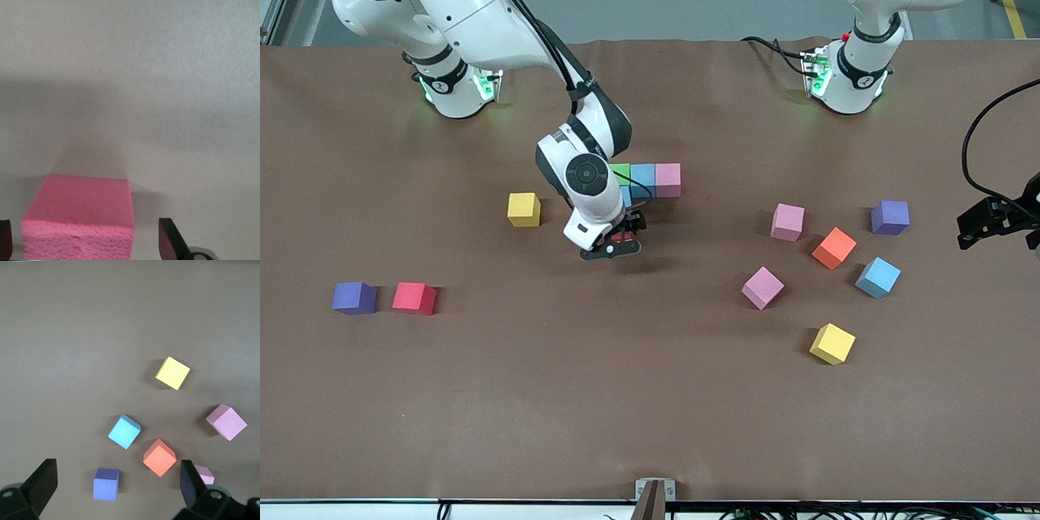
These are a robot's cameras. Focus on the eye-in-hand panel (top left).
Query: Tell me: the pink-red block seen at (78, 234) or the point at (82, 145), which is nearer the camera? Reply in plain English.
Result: The pink-red block seen at (78, 234), by the look of it.
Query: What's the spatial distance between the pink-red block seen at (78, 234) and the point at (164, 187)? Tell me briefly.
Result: Estimated: 8.0 centimetres.
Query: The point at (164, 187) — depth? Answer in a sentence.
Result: The depth is 18.5 centimetres.
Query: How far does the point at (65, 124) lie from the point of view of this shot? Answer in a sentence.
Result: It's roughly 17.0 centimetres from the lens.
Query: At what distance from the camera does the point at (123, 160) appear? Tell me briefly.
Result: Close to 17.8 centimetres.
